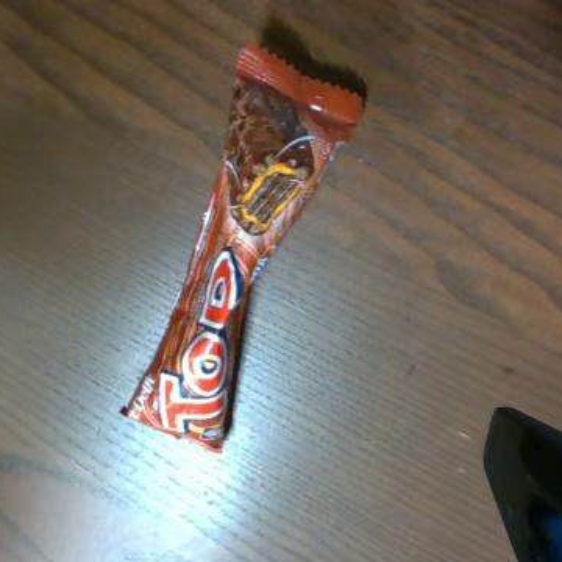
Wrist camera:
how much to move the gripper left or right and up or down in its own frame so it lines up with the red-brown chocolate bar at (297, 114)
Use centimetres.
3.1 cm right, 4.8 cm up.

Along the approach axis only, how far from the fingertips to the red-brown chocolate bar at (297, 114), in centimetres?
12.7 cm.

